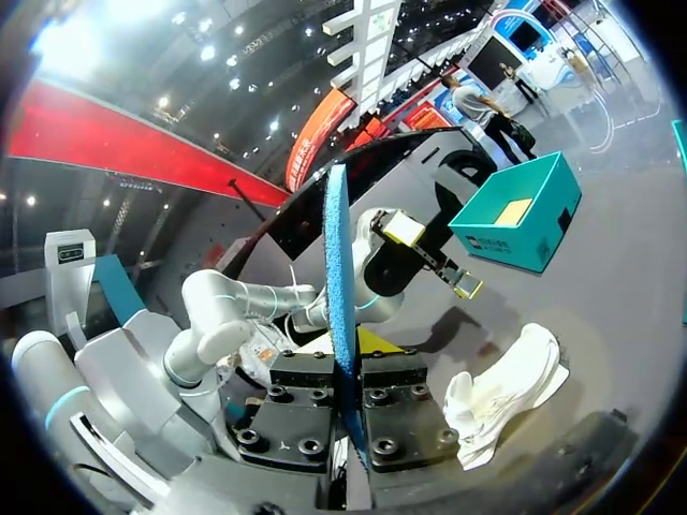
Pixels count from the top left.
What distance separates pixel (x=471, y=217) from the camera (cm)? Digits only.

72

Distance from pixel (x=406, y=394) to pixel (x=471, y=217) (cm)? Digits only.

79

If I'm looking through this camera, how far away is pixel (x=395, y=328) (cm)? Digits only.

77

Estimate the real-world distance between pixel (x=402, y=262) and pixel (x=277, y=378). [cm] Digits only.

25

Can you estimate how far pixel (x=212, y=120) is from pixel (x=227, y=322) (cm)? Digits only.

602

How much farther into the scene does pixel (x=227, y=322) lie than pixel (x=277, y=378) (cm)? Digits only.

33

Which one's nearer, pixel (x=212, y=120) or pixel (x=402, y=262)?

pixel (x=402, y=262)

